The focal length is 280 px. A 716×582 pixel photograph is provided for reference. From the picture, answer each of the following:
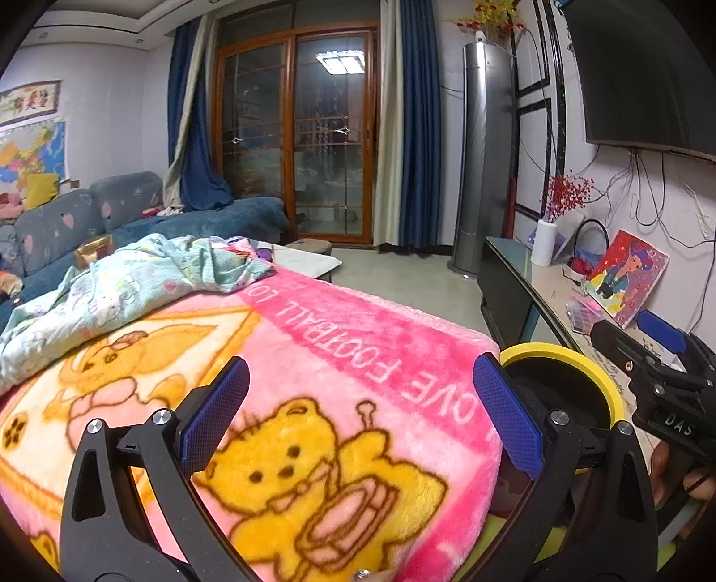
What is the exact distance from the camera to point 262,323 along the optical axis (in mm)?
425

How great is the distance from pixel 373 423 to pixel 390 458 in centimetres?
4.7

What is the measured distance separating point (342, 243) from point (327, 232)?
268 mm

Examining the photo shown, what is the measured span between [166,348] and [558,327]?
0.936m

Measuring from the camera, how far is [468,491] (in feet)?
0.594

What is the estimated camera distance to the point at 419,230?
7.036 feet

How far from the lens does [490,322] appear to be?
131.3cm

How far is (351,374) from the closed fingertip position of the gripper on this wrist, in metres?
0.211

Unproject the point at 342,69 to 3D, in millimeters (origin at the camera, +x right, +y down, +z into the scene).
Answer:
(-137, -1999, 1972)

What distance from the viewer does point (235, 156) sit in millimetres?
2418

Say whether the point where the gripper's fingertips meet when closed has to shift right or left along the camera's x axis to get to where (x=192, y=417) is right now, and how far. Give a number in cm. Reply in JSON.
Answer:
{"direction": "left", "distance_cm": 5.1}

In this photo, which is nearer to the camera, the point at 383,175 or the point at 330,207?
the point at 383,175

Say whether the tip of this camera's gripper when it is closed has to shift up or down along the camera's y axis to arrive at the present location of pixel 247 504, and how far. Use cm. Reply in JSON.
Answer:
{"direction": "down", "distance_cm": 15.1}

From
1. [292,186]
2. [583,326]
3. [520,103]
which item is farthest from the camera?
[292,186]

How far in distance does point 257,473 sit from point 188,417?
7.43 inches

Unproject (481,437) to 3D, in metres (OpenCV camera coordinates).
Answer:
(0.129, 0.158, 0.234)

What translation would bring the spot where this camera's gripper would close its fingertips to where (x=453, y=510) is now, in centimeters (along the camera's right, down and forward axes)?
(8.3, 15.8, 3.6)

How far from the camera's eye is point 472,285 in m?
1.835

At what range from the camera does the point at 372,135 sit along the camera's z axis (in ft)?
7.082

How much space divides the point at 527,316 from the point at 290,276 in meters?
0.813

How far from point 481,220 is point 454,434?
183.1 cm

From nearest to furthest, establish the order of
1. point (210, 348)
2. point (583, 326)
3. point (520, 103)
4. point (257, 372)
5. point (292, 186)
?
point (257, 372)
point (210, 348)
point (583, 326)
point (520, 103)
point (292, 186)

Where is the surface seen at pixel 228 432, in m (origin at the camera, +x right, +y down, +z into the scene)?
(-0.134, 0.153, 0.234)

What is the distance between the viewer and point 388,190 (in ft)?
6.883

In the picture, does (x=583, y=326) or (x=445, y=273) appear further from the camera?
(x=445, y=273)

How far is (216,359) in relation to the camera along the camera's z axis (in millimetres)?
337

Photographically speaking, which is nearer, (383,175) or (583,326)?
(583,326)
